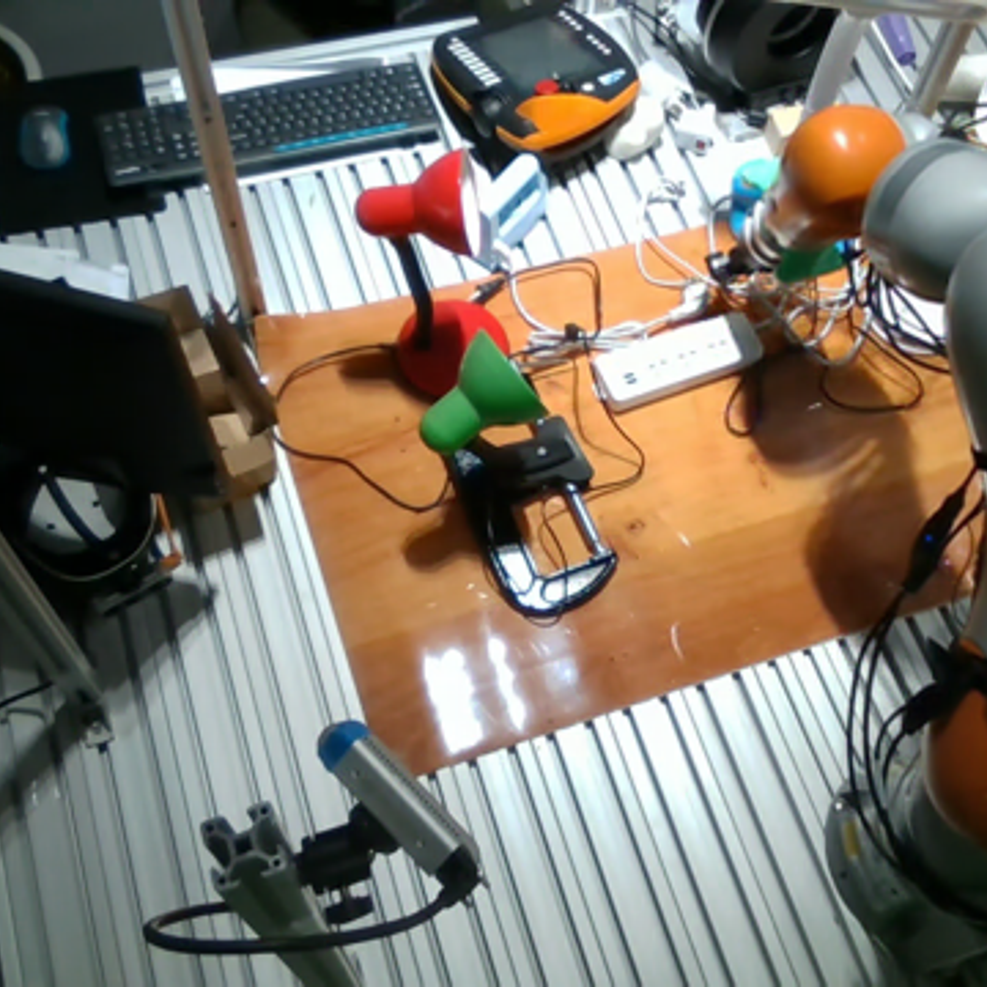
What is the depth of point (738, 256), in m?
1.500
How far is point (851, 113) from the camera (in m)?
1.188
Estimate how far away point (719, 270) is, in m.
1.504
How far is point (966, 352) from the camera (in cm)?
89.4
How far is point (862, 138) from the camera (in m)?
1.178
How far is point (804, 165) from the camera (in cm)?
120.1
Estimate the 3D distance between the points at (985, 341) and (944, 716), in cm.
30.0
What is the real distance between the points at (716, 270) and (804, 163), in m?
0.313
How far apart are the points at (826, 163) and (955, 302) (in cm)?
33.6
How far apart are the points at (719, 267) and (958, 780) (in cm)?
74.7
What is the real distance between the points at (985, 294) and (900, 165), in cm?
25.0
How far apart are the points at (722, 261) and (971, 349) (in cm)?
65.2
